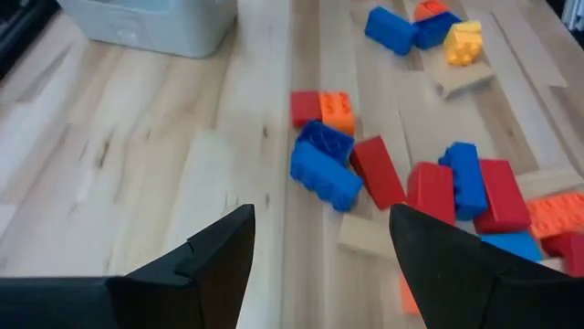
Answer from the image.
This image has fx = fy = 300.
Query: Is it accurate to tell a viewer of this photo that the long blue block at (325, 177) sits on the left side of the red block at (505, 218)?
Result: Yes
Query: If the long blue block at (325, 177) slides right in the image, does the sideways gap between it and the red block at (505, 218) get smaller?
Result: Yes
Query: Which of the small red cube-like brick at (305, 100) or the red block at (505, 218) leaves more empty space between itself and the bottom of the image?
Result: The small red cube-like brick
Query: After rotating the image 180 degrees, would the red block at (505, 218) be shown lower than the small red cube-like brick at (305, 100)?
Result: No
